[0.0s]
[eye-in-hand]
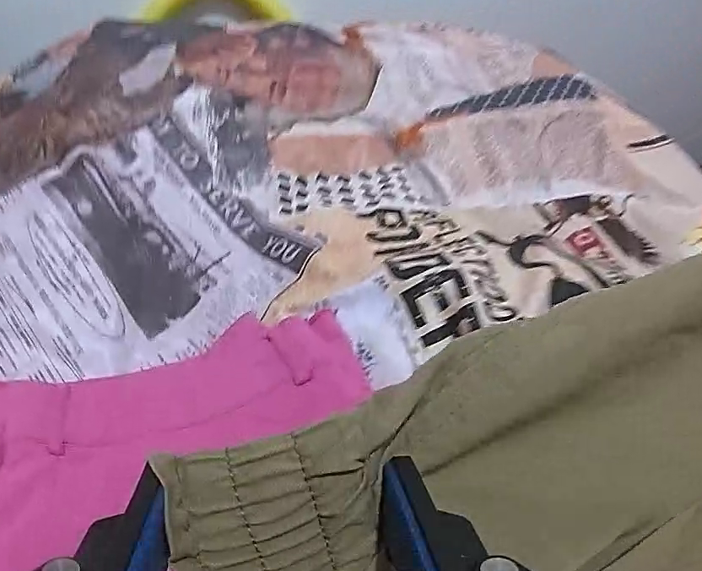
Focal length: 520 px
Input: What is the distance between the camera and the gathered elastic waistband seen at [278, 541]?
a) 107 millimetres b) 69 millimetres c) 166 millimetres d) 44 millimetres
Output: a) 107 millimetres
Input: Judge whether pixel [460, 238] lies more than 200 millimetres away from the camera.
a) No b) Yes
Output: b) Yes
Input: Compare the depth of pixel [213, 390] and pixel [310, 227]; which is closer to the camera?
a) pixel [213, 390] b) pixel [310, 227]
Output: a) pixel [213, 390]
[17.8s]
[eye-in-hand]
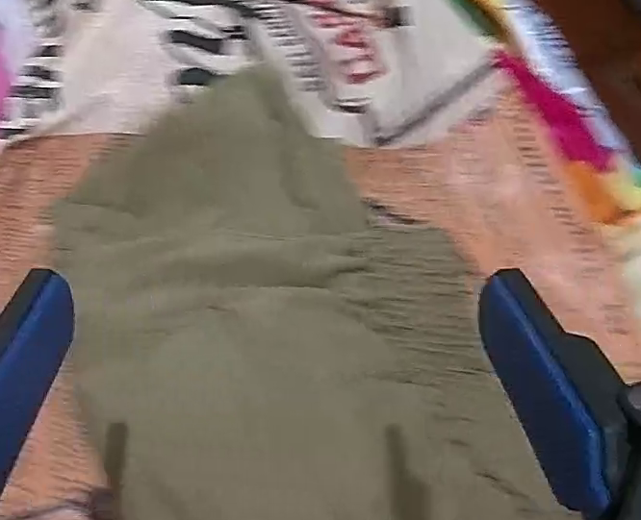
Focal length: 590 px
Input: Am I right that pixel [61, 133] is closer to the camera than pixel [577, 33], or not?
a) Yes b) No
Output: a) Yes
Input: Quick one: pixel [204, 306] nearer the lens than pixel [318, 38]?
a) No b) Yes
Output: b) Yes
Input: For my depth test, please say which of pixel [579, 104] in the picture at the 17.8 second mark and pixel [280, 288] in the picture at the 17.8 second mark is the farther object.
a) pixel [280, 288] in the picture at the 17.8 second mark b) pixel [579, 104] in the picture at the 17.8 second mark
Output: b) pixel [579, 104] in the picture at the 17.8 second mark
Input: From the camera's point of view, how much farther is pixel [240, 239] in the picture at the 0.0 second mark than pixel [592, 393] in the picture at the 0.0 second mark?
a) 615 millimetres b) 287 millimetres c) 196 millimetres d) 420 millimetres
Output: b) 287 millimetres
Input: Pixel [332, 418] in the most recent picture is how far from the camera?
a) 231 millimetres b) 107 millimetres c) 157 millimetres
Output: a) 231 millimetres
